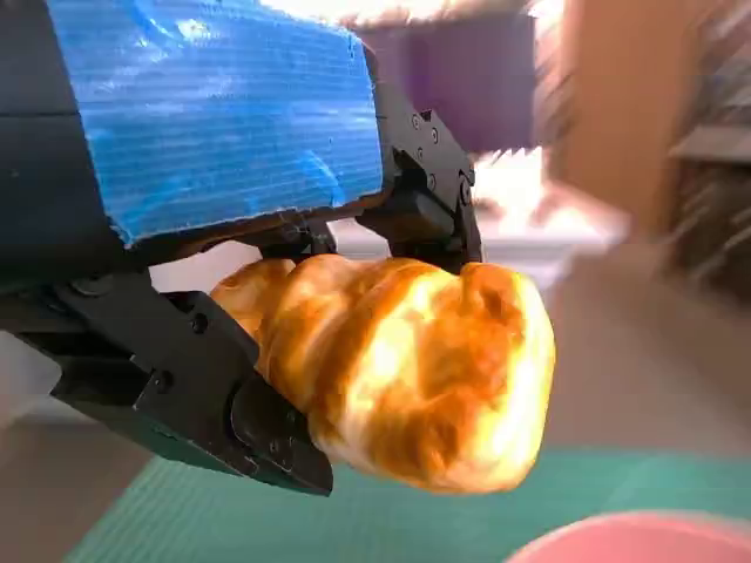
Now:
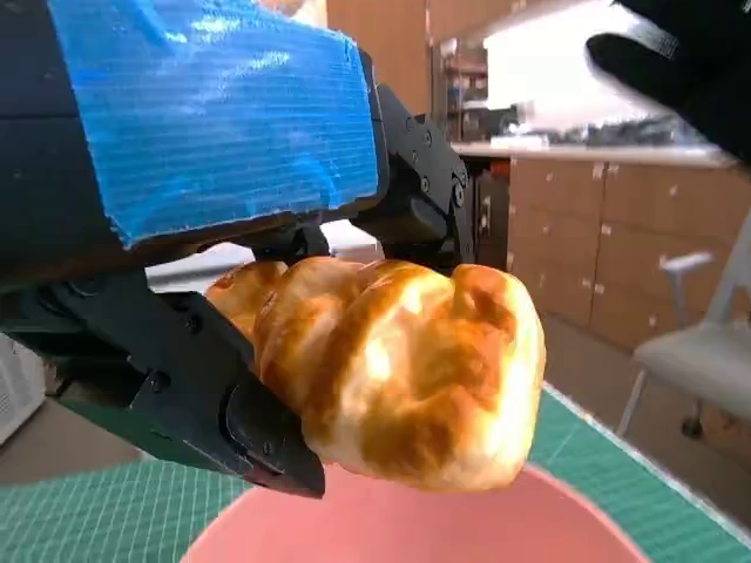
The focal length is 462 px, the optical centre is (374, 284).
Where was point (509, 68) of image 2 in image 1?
out of view
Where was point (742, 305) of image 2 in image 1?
out of view
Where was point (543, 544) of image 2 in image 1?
out of view
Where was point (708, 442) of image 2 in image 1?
out of view
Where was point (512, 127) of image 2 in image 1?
out of view
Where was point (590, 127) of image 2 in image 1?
out of view
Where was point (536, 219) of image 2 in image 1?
out of view
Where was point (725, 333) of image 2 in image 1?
out of view
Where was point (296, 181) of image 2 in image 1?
moved
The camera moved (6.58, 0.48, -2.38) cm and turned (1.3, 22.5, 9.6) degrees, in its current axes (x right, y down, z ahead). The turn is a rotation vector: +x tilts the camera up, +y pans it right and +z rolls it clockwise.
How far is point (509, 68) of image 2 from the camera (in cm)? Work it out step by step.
Match in image 1: out of view, so can't triangulate
Depth ~ 285.8 cm
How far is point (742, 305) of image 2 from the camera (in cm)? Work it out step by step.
Match in image 1: out of view, so can't triangulate
Depth ~ 127.4 cm
